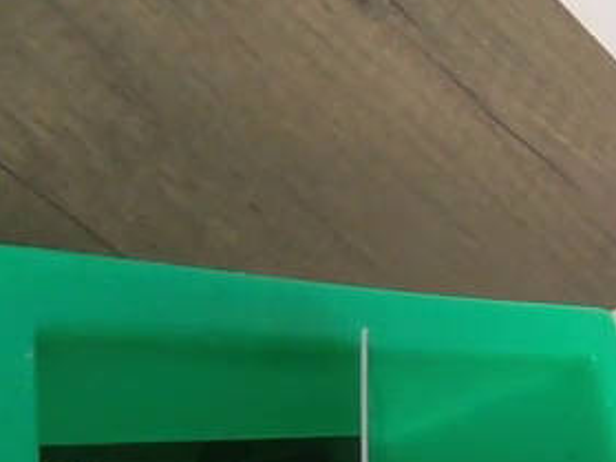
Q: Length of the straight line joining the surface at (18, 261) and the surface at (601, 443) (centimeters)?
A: roughly 10.4 centimeters
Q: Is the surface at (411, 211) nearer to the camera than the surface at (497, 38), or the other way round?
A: the surface at (411, 211)
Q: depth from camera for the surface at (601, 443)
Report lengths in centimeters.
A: roughly 15.0 centimeters
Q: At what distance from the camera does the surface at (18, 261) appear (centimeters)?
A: roughly 10.3 centimeters
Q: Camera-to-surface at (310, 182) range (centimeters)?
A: roughly 24.4 centimeters
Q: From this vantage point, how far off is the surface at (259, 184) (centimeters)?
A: roughly 23.4 centimeters
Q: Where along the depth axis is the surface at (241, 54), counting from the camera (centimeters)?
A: roughly 25.1 centimeters
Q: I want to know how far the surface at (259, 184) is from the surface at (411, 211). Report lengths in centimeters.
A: roughly 5.2 centimeters
